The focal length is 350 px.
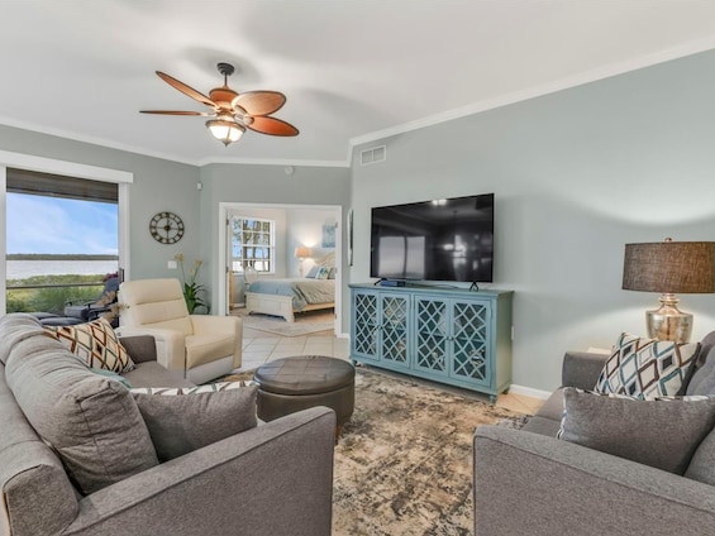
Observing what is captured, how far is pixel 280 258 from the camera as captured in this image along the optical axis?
8979 millimetres

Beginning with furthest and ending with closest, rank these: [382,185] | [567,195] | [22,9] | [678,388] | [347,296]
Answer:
[347,296] → [382,185] → [567,195] → [22,9] → [678,388]

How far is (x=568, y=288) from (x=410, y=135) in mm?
2139

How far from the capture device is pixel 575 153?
277cm

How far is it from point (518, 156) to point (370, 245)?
1.78m

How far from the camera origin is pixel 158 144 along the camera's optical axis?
4.63 m

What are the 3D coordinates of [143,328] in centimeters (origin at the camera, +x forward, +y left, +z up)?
(293, 174, -49)

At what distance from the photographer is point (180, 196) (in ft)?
17.0

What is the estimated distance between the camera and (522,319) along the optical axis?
9.97 feet

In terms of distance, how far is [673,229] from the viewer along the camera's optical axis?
2.39m

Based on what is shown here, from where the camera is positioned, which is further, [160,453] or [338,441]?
[338,441]

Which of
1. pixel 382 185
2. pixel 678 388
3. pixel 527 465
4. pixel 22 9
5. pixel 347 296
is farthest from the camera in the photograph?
pixel 347 296

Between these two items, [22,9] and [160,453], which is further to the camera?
[22,9]

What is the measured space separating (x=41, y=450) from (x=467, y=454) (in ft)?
6.51

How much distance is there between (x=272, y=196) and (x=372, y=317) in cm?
261

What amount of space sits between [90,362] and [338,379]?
4.59ft

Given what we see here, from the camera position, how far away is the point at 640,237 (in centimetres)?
251

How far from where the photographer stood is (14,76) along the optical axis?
292cm

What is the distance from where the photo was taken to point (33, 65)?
107 inches

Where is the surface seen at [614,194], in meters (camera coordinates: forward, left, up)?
(2.61, -1.93, 0.56)

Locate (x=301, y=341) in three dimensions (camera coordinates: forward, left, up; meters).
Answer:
(4.94, 0.77, -1.03)

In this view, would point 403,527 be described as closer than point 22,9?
Yes

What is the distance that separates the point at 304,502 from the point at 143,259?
15.5 feet
